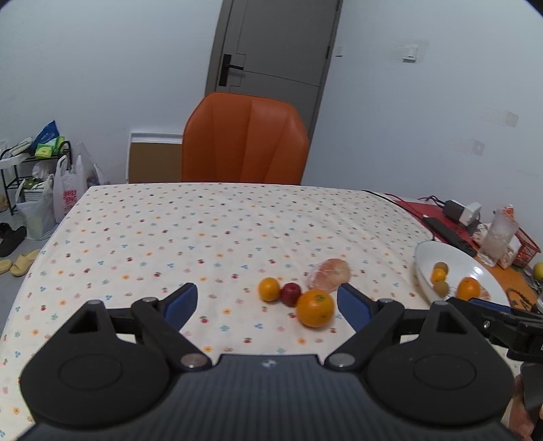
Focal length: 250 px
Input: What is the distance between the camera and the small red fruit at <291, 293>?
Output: Approx. 251mm.
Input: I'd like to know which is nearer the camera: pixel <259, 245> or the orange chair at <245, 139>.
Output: Pixel <259, 245>.
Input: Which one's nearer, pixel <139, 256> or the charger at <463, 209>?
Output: Pixel <139, 256>.
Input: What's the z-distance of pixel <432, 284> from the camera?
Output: Approx. 319mm.
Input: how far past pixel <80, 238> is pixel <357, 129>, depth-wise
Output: Approx. 1138mm.
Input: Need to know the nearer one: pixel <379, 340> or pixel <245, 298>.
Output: Pixel <379, 340>.
